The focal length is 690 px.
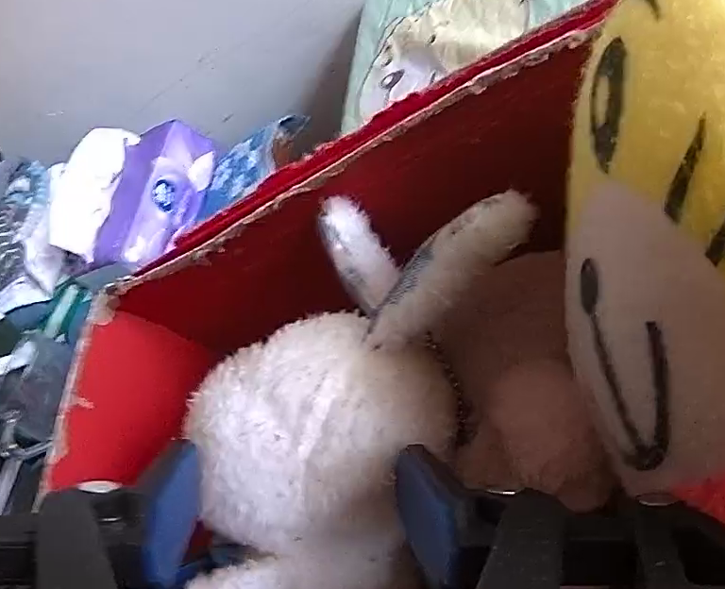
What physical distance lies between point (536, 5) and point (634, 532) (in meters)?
0.372

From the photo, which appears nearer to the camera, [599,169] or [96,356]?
[599,169]

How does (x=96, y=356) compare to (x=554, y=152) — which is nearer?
(x=554, y=152)

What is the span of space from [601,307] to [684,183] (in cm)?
3.5

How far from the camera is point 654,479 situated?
0.357 ft

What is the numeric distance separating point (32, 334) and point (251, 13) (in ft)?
1.132

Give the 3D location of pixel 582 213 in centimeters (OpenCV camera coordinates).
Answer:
(3.9, -1.4, 11.9)

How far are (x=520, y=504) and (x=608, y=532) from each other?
1.5cm

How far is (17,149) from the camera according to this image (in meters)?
0.761

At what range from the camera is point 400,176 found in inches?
7.82

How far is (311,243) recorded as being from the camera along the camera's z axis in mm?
229

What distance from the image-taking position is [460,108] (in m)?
0.174

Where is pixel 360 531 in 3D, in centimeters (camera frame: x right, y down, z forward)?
(0.0, 5.2, 15.0)

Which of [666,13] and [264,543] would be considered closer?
[666,13]

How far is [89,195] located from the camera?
58.1 centimetres

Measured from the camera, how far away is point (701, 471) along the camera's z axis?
0.318ft

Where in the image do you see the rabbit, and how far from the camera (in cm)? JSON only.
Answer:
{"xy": [323, 454], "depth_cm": 15.0}

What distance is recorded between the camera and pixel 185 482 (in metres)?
0.130
